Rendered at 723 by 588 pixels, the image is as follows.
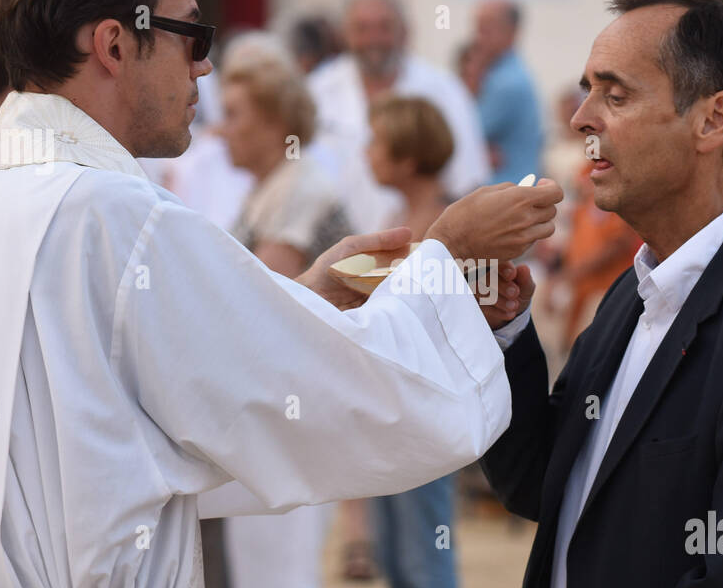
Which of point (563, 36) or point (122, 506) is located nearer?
point (122, 506)

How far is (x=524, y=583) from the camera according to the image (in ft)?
9.37

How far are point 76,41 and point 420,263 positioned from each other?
63cm

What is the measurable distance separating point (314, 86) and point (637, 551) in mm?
6563

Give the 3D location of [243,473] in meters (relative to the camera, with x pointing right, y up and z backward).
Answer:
(-0.17, -0.26, -2.47)

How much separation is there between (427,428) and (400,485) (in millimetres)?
110

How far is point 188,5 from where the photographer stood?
8.59 feet

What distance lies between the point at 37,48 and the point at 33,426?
57cm

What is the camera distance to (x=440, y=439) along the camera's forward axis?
2.55m

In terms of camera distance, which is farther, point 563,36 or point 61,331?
point 563,36

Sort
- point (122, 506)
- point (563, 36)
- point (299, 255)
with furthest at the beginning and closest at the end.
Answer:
point (563, 36) > point (299, 255) > point (122, 506)

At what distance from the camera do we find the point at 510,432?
9.56 feet

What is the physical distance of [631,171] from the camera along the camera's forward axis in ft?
8.98

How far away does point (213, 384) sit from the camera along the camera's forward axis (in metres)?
2.43

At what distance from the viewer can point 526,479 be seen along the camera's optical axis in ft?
9.65

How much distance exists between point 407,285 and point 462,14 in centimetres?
1271

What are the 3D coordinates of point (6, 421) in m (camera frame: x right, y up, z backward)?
(-0.50, -0.18, -2.43)

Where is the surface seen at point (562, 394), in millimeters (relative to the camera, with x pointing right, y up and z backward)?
(350, -175, -2951)

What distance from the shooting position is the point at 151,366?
2.41 metres

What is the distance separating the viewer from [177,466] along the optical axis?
8.15 feet

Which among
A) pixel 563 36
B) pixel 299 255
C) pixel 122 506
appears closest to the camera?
pixel 122 506

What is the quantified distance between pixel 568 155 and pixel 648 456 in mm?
9377
